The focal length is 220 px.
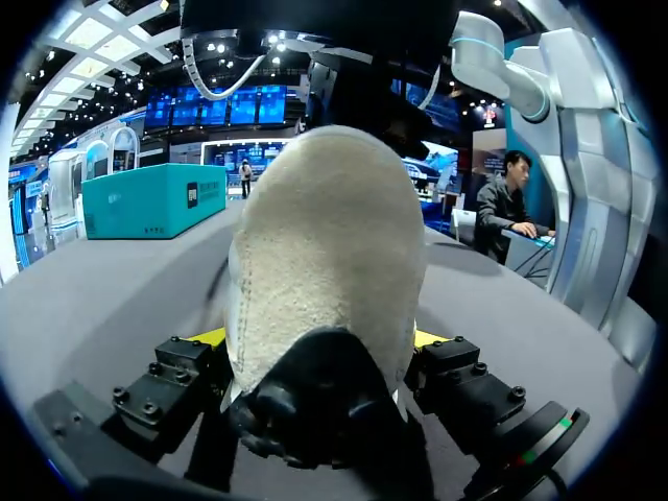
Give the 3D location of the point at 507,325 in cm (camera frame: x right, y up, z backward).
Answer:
(17.8, -7.4, -15.4)

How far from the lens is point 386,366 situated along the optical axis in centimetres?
6.5

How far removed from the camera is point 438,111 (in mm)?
2298

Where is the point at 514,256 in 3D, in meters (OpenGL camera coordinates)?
(0.944, -0.031, -0.819)

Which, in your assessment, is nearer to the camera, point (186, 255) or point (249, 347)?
point (249, 347)

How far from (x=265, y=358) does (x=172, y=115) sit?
20.923ft

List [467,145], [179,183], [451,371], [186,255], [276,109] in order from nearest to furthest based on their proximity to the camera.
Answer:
[451,371] → [186,255] → [179,183] → [467,145] → [276,109]

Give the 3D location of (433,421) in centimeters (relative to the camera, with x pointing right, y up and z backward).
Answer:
(5.6, -9.0, -8.0)

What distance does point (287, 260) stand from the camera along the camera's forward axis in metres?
0.064

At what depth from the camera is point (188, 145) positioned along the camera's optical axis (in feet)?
14.151

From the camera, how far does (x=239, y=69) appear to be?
3.437m

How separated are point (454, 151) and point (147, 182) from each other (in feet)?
9.715

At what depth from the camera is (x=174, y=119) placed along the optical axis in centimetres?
384.2

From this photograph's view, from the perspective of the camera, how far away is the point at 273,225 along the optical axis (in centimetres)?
6.4

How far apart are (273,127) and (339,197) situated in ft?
18.761

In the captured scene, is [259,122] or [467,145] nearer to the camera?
[467,145]

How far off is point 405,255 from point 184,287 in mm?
220

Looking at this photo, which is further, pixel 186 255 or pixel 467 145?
pixel 467 145

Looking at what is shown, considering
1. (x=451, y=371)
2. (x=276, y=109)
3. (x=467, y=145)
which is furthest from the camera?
(x=276, y=109)

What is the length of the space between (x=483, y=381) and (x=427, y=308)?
0.151 m

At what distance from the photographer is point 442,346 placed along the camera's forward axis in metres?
0.073

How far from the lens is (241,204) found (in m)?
0.777

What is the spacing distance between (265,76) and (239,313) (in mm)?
5931
